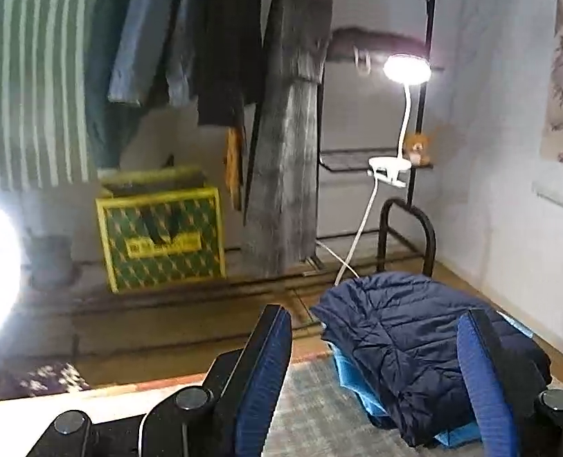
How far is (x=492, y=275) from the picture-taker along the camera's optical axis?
154.0cm

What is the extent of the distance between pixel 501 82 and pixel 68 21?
143.2 cm

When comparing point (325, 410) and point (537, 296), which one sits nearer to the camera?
point (325, 410)

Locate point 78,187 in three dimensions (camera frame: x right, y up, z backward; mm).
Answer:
(-604, 110, -1155)

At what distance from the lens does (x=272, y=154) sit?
98.6cm

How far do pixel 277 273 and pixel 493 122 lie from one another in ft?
3.324

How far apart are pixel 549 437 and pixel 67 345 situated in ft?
4.800

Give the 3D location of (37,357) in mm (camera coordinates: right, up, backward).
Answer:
(-815, -413, -1183)

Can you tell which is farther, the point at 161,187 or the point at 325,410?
the point at 161,187

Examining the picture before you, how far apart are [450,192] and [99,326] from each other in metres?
1.514

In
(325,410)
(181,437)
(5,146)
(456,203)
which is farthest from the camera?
(456,203)

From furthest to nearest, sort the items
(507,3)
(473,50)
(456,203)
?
(456,203), (473,50), (507,3)

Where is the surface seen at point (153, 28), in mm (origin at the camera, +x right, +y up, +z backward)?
(-274, 390, -767)

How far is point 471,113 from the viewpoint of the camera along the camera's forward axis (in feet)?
5.097

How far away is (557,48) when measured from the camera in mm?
1049

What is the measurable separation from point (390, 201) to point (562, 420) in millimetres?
1487

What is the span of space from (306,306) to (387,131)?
0.747 m

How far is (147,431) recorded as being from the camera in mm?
73

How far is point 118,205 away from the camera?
1.065m

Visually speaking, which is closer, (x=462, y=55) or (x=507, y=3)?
(x=507, y=3)

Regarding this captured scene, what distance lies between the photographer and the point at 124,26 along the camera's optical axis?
76.7cm

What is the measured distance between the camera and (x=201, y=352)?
1291 mm

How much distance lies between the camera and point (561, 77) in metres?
1.055
